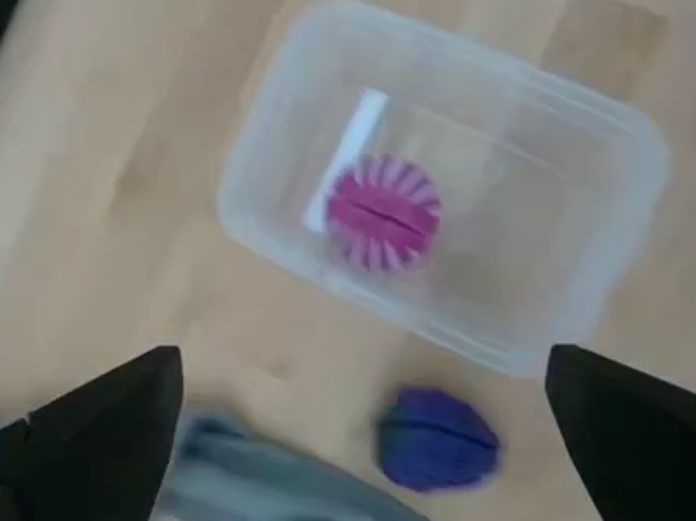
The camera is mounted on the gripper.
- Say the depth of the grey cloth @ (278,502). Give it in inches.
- 10.8 inches
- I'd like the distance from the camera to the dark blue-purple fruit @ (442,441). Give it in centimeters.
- 24.9 centimeters
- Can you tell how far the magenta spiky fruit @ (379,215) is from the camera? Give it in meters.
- 0.273 meters
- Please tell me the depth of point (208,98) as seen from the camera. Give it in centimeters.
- 31.9 centimeters
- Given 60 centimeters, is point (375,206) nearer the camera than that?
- Yes
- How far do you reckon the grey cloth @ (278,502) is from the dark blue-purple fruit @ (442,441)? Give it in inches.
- 3.5 inches
